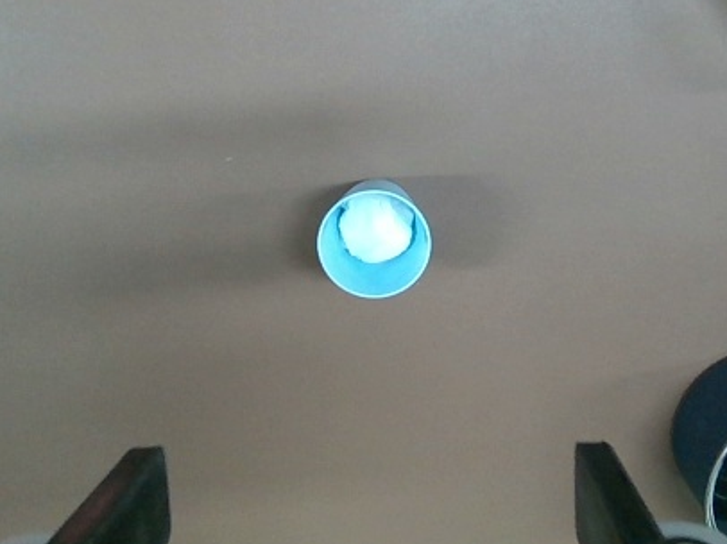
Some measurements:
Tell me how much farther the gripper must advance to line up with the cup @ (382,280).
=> 33.4 centimeters
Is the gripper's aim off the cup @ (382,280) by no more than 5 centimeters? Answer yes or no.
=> yes
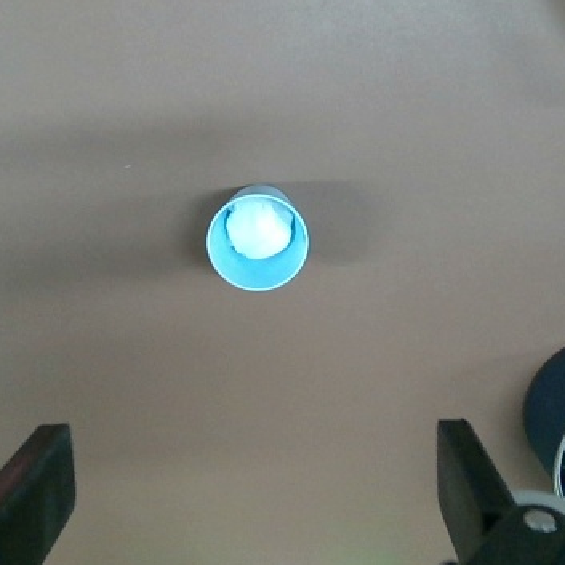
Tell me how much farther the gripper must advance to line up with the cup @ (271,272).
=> 33.8 centimeters
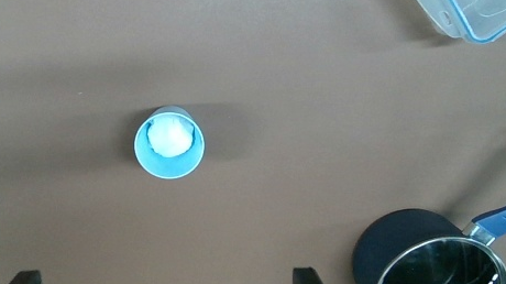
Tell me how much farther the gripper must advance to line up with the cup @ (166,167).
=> 33.5 centimeters
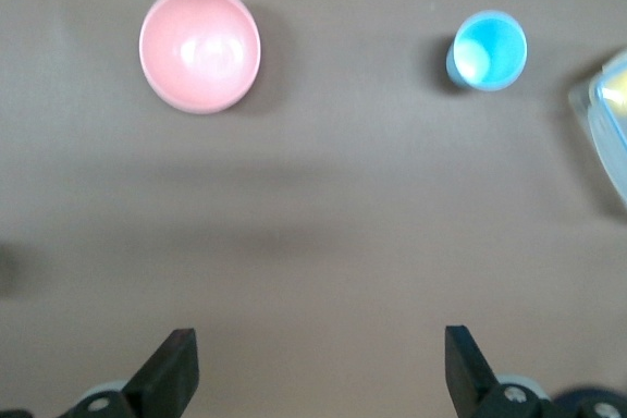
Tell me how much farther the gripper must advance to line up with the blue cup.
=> 36.6 centimeters
